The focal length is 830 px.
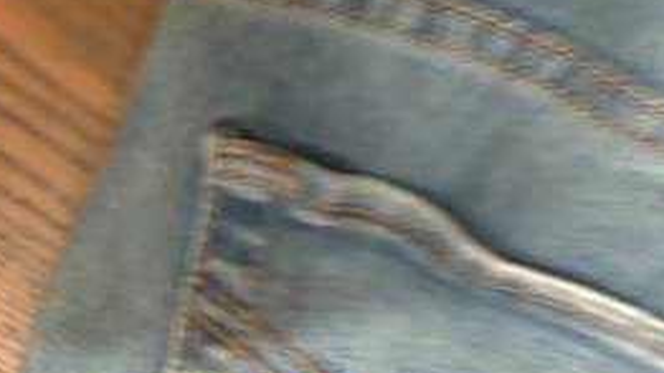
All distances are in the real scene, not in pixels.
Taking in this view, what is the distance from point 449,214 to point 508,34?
4.3 cm

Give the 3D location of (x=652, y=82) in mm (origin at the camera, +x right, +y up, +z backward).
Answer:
(74, 24, -183)

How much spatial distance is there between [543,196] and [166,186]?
0.086 meters

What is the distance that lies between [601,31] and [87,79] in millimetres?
112

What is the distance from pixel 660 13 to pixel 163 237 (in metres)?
0.123

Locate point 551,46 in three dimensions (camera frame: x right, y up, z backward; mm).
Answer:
(49, 31, -180)

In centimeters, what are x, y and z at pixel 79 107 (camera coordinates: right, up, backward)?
(-5.3, 1.7, -18.1)

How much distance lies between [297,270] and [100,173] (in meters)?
0.049

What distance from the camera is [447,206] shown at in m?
0.189

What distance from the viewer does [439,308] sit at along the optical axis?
197mm

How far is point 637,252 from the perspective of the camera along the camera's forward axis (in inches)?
7.64

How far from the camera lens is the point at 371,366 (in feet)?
0.658

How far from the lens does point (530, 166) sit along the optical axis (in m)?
0.187

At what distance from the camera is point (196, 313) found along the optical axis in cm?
19.6

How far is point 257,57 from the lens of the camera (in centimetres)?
18.0

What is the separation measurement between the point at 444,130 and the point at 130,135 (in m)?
0.069

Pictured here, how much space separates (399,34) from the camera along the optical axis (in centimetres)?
17.8

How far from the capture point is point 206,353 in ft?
0.652
